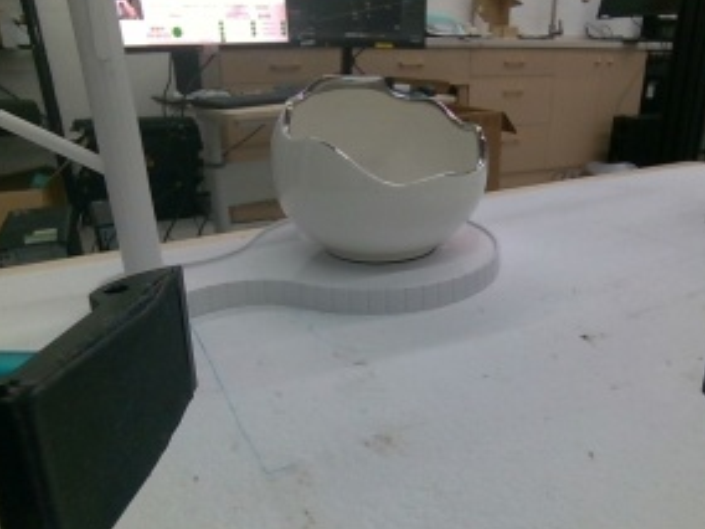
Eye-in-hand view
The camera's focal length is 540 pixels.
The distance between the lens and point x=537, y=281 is 0.332 metres.
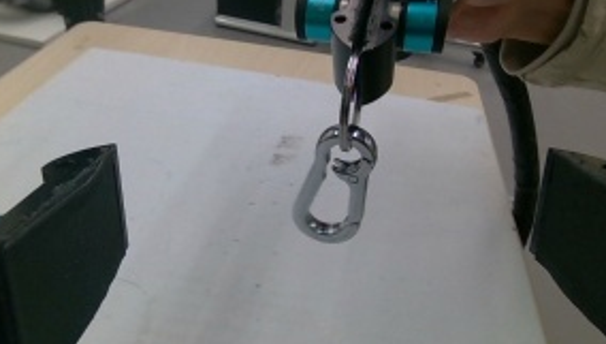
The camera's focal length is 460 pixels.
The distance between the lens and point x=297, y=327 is 0.318 metres.
